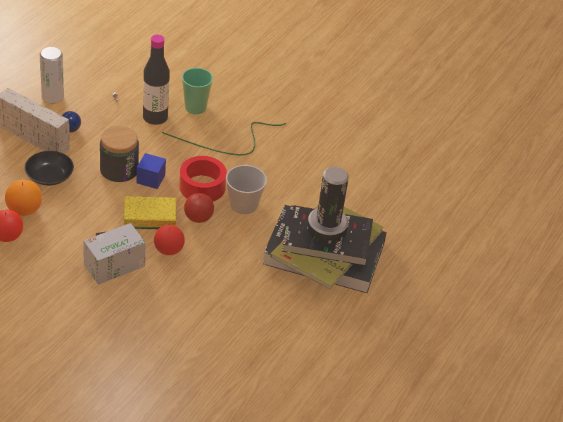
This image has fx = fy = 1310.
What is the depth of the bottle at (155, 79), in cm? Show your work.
Actual size ≈ 5.8 cm
Edge pixels: (143, 79), (168, 79)
Size in the image = 168 - 143 = 25 px
Distance from the camera = focal length · actual size / size in the image = 1310 · 5.8 / 25 = 303.9 cm
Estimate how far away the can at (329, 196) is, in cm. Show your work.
Actual size ≈ 5.1 cm
Edge pixels: (320, 195), (344, 199)
Size in the image = √((344 - 320)² + (199 - 195)²) = 24 px
Distance from the camera = focal length · actual size / size in the image = 1310 · 5.1 / 24 = 278.4 cm
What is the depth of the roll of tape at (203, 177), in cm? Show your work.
Actual size ≈ 10.3 cm
Edge pixels: (179, 175), (225, 180)
Size in the image = √((225 - 179)² + (180 - 175)²) = 46 px
Distance from the camera = focal length · actual size / size in the image = 1310 · 10.3 / 46 = 293.3 cm
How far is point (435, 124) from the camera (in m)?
3.20
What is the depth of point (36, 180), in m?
2.92
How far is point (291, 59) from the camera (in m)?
3.33
